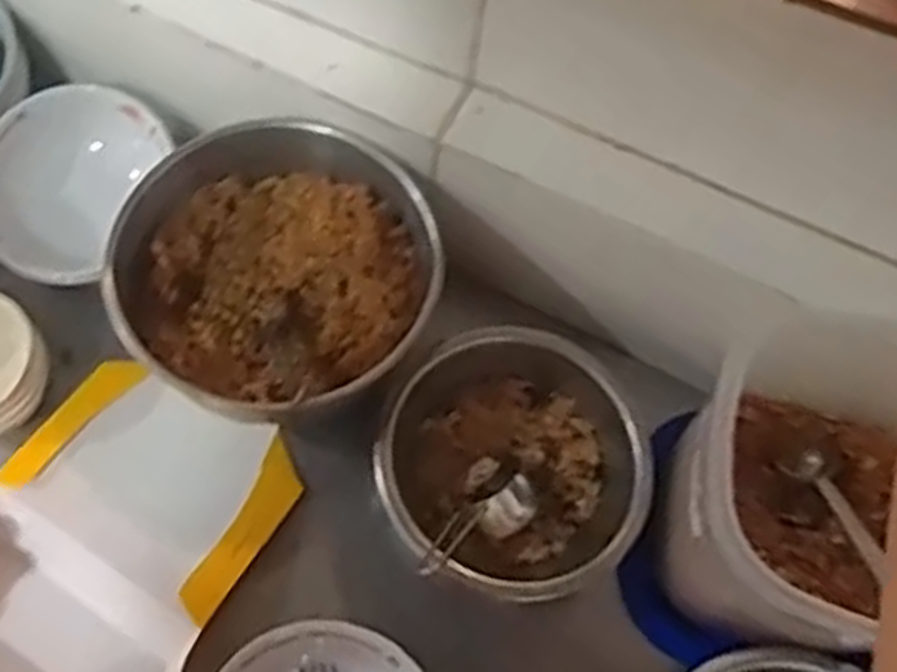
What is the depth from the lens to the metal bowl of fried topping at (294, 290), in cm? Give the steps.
Opposite edges: (101, 272), (444, 272)
Actual size across the line of sight ~ 24.3 cm
Apparent size = 444 - 101 = 343 px
Focal length ~ 990 px
Depth = focal length * actual size / apparent size = 990 * 24.3 / 343 = 70.1 cm
